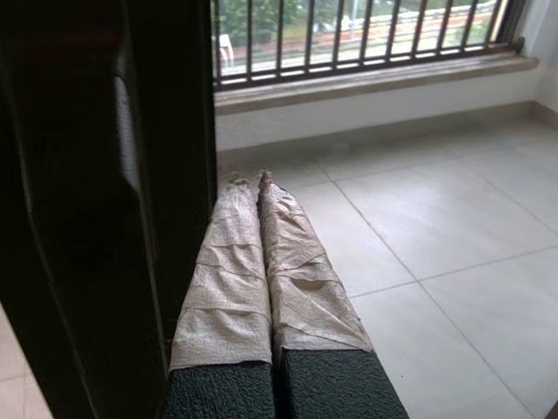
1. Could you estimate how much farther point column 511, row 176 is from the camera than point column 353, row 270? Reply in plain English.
The front-to-back separation from point column 353, row 270 back to point column 511, row 176 is 0.48 m.
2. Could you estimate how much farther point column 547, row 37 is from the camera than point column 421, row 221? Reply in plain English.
The front-to-back separation from point column 421, row 221 back to point column 547, row 37 is 0.36 m.
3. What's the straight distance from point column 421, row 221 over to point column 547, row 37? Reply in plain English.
Straight-line distance, point column 421, row 221 to point column 547, row 37: 1.11 m.
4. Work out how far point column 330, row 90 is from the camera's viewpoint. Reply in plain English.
Measured from the camera, point column 330, row 90 is 2.27 m away.
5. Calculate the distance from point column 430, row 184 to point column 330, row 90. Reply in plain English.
The real-world distance between point column 430, row 184 and point column 330, row 90 is approximately 0.61 m.
